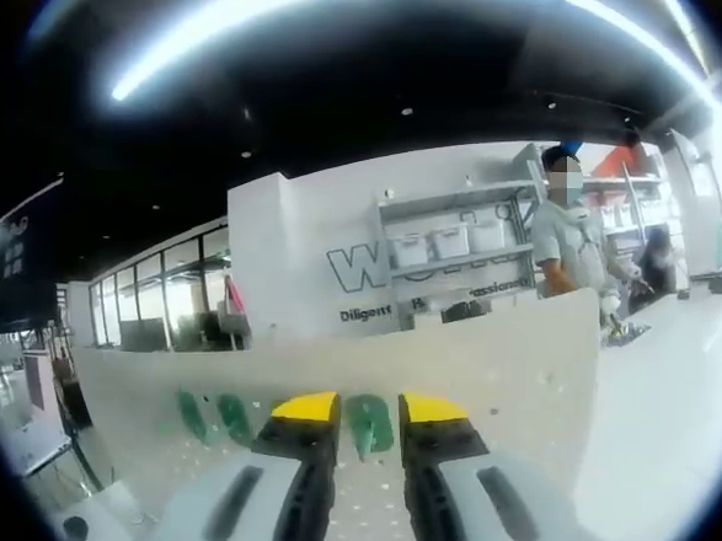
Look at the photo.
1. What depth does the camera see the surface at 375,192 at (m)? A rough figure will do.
2.7 m
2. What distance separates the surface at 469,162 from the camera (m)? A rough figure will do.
2.6 m
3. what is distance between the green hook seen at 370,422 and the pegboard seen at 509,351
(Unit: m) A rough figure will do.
0.1 m
